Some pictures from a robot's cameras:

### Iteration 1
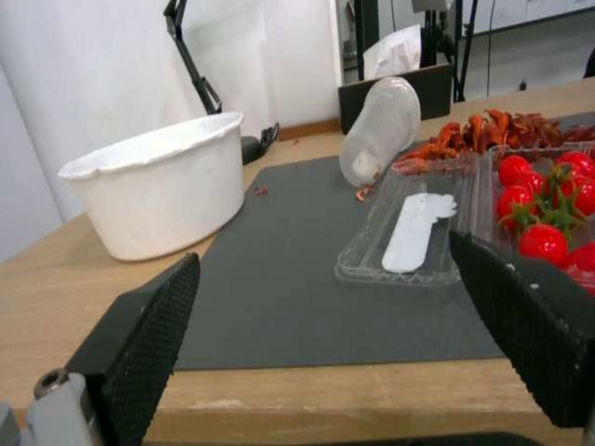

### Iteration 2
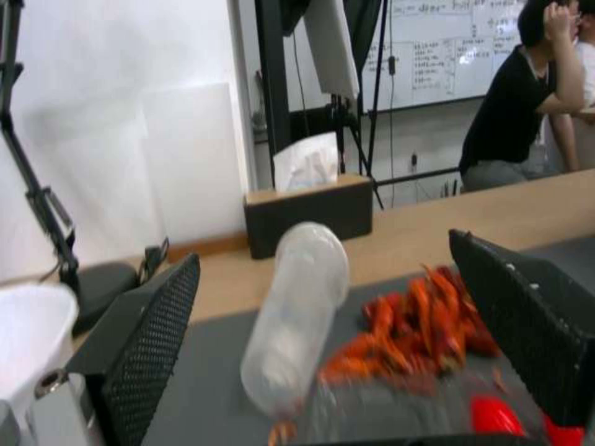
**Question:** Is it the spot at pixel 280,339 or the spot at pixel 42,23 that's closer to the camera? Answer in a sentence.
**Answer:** That would be the spot at pixel 280,339.

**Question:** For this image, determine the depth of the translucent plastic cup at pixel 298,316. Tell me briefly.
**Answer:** Looks like 11.2 in.

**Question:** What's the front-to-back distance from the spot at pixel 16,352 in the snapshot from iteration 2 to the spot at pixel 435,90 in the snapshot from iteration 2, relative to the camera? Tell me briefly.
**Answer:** Roughly 83.2 in.

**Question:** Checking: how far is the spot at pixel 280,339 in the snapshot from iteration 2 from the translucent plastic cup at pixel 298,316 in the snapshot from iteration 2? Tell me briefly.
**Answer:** 1.2 in or so.

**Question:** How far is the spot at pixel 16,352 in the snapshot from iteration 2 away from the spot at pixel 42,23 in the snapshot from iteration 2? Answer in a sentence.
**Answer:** They're about 17.3 in apart.

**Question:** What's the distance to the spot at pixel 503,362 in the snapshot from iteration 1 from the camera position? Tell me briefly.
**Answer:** Looks like 6.6 in.

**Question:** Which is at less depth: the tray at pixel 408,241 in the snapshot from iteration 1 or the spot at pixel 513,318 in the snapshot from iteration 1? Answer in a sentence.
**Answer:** The spot at pixel 513,318 in the snapshot from iteration 1 sits closer.

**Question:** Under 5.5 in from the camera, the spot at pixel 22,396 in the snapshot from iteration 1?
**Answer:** No

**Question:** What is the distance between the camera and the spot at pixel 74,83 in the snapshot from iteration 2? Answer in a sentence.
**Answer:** It's 21.0 in away.

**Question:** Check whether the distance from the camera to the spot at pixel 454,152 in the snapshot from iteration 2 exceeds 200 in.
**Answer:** No

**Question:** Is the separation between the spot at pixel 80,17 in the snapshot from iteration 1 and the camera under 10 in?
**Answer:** No

